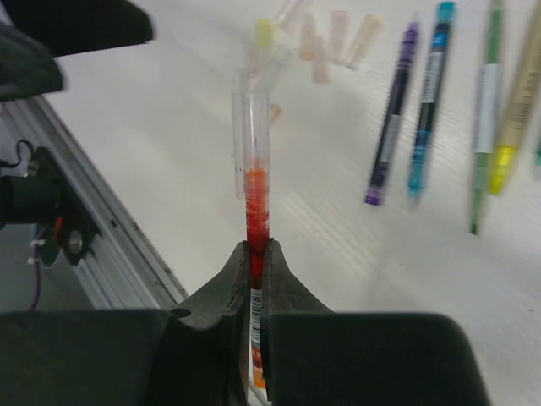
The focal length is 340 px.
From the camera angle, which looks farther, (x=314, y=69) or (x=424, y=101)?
(x=314, y=69)

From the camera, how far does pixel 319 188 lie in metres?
0.240

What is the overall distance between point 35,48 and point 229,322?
0.335 ft

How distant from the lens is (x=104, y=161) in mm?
407

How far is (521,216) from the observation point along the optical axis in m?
0.172

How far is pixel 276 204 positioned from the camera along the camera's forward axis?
26.2cm

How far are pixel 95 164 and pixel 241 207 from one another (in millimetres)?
244

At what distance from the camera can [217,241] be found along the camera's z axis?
297 millimetres

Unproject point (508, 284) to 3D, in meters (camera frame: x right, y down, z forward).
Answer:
(0.125, 0.042, 0.175)

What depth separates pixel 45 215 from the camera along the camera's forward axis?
0.433 m

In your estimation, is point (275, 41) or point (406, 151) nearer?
point (406, 151)

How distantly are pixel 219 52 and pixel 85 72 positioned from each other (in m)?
0.247

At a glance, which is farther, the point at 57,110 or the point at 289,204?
the point at 57,110

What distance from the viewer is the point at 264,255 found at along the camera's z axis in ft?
0.402

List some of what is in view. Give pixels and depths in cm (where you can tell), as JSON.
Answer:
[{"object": "metal rail", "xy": [84, 194], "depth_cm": 42.2}, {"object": "red pen", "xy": [256, 216], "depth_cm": 13.4}, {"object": "clear pen cap", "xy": [252, 127]}]

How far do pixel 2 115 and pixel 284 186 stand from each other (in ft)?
2.086

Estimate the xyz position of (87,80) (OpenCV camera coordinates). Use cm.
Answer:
(-24.4, -16.4, 43.7)

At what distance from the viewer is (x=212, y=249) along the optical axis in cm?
30.0
